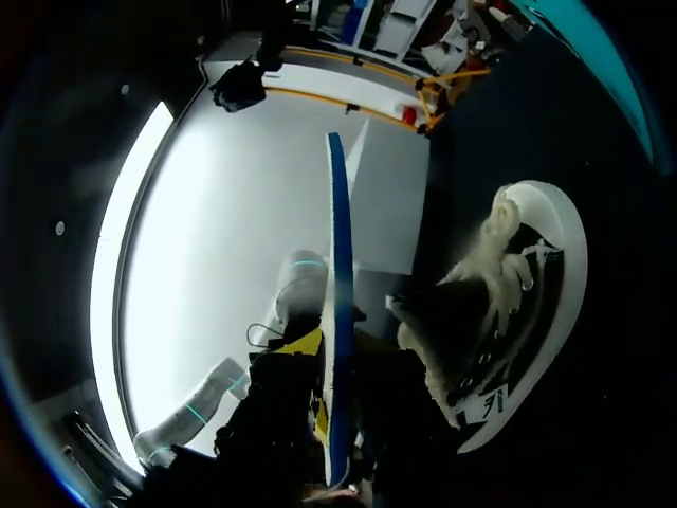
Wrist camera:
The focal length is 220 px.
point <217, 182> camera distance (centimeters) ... 149.9
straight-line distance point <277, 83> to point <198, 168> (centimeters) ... 113.5
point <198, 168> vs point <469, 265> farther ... point <198, 168>
